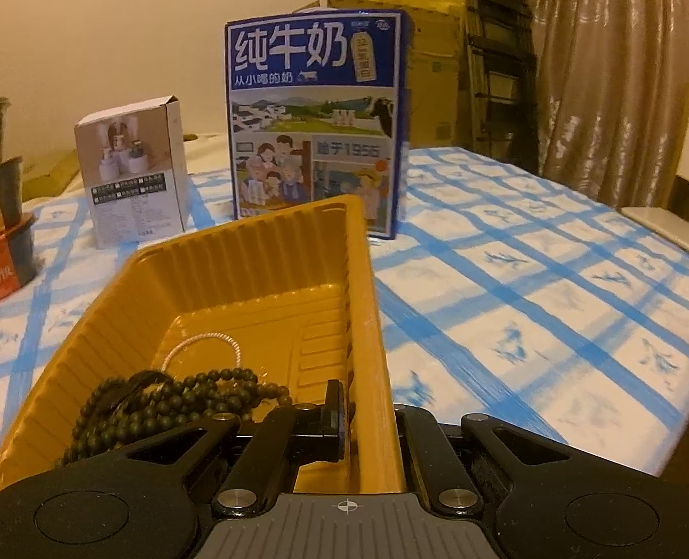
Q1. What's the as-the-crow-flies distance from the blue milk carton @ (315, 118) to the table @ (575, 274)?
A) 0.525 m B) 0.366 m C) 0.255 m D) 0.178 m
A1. B)

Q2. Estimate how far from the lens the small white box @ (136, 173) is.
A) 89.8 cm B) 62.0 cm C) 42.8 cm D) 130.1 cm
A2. C)

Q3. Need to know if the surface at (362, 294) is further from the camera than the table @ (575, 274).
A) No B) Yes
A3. A)

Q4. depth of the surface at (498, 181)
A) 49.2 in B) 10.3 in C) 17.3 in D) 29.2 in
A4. D)

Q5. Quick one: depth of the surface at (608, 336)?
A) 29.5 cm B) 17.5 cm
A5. A)

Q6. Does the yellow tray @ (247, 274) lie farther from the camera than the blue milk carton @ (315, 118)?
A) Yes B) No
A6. B)

